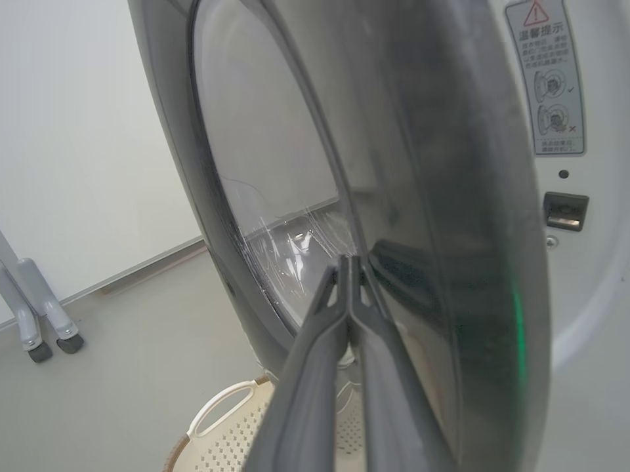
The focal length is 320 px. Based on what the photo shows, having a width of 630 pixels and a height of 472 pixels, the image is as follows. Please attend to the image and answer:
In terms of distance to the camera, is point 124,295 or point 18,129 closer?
point 18,129

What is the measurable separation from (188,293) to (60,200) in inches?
17.09

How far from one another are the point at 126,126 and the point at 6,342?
27.09 inches

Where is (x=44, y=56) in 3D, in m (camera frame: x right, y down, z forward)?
(-0.646, -0.430, 0.818)

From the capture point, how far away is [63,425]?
710mm

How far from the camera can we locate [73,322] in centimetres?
89.9

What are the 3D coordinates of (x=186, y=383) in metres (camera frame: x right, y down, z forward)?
(-0.298, 0.341, 0.748)

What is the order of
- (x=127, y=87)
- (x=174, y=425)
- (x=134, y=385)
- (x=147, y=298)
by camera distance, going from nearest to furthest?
1. (x=174, y=425)
2. (x=134, y=385)
3. (x=127, y=87)
4. (x=147, y=298)

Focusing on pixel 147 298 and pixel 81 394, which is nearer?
pixel 81 394

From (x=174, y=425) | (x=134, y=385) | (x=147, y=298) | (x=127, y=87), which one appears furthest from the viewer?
(x=147, y=298)

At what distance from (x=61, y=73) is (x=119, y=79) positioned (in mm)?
127

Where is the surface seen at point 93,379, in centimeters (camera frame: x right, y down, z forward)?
(-56.5, 36.5, 82.8)

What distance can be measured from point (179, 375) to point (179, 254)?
54.8 centimetres

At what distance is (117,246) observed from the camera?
0.982 metres

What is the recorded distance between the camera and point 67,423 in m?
0.715

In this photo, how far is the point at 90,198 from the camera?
922 mm

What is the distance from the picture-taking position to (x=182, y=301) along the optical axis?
107.4cm

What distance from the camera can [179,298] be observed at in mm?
1093

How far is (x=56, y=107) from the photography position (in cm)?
85.0

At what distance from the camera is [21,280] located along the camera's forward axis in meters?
0.843

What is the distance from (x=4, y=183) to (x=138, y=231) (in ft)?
1.044

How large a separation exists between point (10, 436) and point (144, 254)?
548mm

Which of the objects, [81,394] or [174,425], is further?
[81,394]
